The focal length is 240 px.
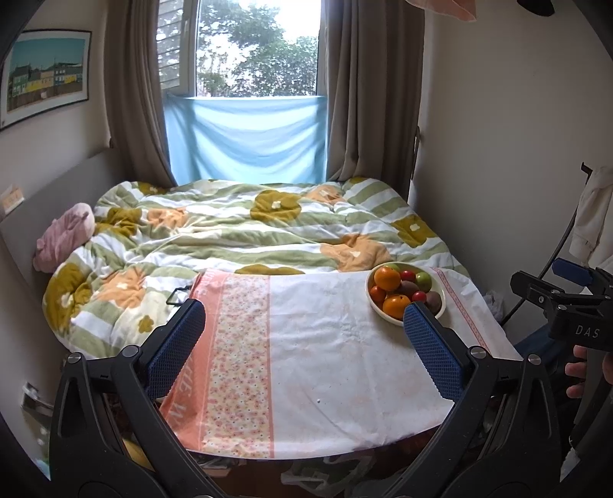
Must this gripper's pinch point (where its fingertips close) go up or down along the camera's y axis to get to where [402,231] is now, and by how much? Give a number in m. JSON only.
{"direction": "up", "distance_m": 0.047}

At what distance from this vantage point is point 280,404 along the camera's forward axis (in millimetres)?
304

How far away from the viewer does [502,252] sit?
764mm

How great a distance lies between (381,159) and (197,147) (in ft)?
4.156

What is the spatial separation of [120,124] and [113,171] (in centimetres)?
33.0

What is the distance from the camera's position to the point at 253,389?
323 millimetres

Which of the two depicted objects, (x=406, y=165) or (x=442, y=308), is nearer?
(x=442, y=308)

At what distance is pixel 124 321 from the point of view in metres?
0.568

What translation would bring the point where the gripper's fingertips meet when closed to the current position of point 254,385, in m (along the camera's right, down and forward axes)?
(-0.085, 0.219, 0.199)

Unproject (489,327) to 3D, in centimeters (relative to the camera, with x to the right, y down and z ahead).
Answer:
(42.3, 21.6, 38.9)

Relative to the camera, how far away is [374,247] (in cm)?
93.4

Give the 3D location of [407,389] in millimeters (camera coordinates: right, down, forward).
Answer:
(178, 272, 318)

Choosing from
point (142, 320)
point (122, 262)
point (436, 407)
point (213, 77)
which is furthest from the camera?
point (213, 77)

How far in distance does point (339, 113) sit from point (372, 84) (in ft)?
0.903

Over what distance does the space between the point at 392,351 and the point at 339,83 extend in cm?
133.7

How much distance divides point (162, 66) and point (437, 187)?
2.041 meters

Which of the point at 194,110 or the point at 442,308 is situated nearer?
the point at 442,308

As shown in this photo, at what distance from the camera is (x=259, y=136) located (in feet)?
4.952

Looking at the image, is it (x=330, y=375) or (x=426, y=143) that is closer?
(x=330, y=375)

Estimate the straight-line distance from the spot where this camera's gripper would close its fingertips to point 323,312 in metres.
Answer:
0.369

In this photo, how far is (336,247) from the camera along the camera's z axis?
968 millimetres

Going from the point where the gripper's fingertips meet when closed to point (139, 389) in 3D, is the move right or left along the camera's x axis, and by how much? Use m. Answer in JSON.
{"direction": "left", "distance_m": 0.050}

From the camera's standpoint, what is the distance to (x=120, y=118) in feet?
3.474

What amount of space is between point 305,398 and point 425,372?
22.6 centimetres

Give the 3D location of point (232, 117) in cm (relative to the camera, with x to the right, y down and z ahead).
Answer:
(-49.8, -79.3, 141.0)

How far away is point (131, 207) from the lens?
1.051 m

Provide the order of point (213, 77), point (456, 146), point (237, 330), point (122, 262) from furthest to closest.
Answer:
point (213, 77), point (456, 146), point (122, 262), point (237, 330)
